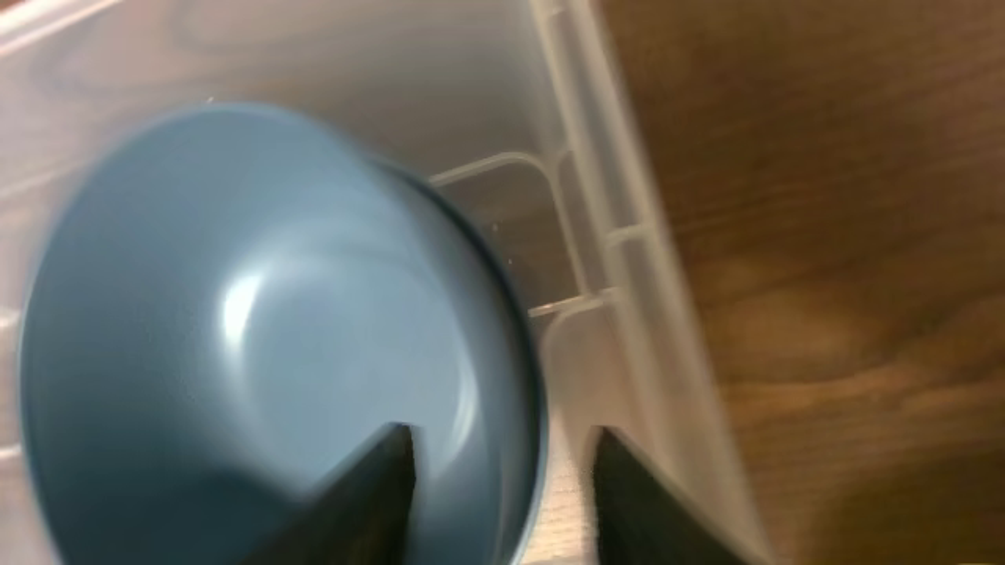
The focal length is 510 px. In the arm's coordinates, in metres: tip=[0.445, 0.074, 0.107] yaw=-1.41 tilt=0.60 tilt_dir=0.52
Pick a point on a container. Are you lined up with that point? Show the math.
Container: pixel (468, 85)
Going straight down, the gripper lands at: (565, 403)
Error right in the image ~ -0.042 m
Error up in the image ~ 0.137 m
Image right, in the arm's axes = (cos(yaw), sin(yaw)) = (cos(-1.41), sin(-1.41)) = (0.160, -0.987)
Image up, in the arm's axes = (-sin(yaw), cos(yaw)) = (0.987, 0.160)
Move = error right * image right + error up * image up = -0.042 * (0.160, -0.987) + 0.137 * (0.987, 0.160) = (0.128, 0.063) m
Goal = tip + move = (0.445, 0.074) + (0.128, 0.063) = (0.573, 0.137) m
Length of the move = sqrt(0.128**2 + 0.063**2) = 0.143 m
Lined up (within 0.02 m)? 0.143 >= 0.02, so no
